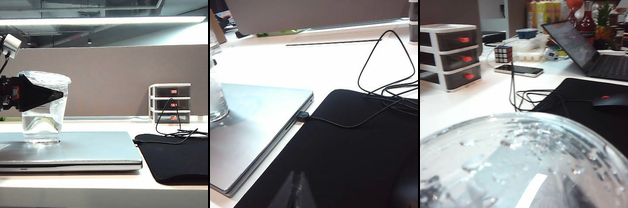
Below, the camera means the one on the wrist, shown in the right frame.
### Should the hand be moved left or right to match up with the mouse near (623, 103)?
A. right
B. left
A

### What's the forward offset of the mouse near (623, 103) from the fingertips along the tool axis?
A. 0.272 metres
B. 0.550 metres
A

